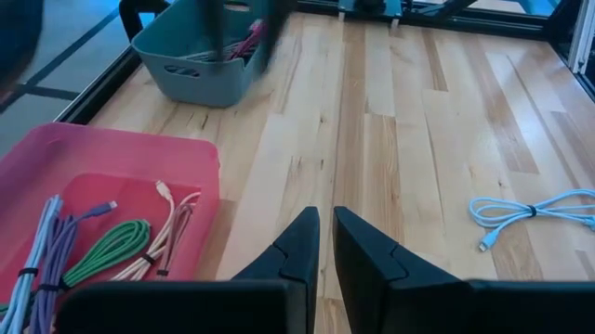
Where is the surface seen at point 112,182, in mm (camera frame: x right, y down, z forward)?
(-207, 14, 330)

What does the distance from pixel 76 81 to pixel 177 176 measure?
201.5 centimetres

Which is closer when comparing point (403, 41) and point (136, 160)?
point (136, 160)

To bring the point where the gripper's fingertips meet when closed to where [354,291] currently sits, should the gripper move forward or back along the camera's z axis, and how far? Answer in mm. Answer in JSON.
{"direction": "back", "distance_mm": 30}

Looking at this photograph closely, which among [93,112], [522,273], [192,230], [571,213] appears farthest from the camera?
[93,112]

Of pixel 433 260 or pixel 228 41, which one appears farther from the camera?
pixel 228 41

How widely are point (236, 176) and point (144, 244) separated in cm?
11.6

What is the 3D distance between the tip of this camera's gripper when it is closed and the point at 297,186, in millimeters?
232

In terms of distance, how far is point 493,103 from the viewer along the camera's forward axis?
0.455 meters

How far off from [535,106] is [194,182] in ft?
1.654

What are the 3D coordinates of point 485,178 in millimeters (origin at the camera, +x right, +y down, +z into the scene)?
(224, 10, 359)

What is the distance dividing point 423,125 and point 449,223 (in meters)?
0.153

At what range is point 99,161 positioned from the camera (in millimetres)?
323

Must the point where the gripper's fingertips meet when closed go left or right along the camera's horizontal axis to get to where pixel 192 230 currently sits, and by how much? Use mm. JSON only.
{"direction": "left", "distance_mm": 103}

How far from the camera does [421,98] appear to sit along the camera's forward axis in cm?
45.4

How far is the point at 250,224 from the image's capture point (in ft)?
1.008

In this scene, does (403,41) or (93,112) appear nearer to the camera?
(93,112)

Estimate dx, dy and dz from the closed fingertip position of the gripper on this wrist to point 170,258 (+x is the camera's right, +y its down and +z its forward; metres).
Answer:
(-0.129, 0.063, 0.167)

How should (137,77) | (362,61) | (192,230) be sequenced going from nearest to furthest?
(192,230) < (137,77) < (362,61)

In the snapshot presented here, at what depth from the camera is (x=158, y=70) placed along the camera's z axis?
1.230ft

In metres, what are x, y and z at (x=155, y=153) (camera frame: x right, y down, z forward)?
(-0.145, -0.017, 0.302)

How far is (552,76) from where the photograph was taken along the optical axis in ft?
1.674

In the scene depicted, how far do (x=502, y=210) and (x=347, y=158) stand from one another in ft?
0.595

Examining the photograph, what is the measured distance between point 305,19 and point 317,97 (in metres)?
0.250

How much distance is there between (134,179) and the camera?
33.3cm

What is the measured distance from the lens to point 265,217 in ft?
1.026

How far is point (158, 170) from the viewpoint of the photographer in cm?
32.0
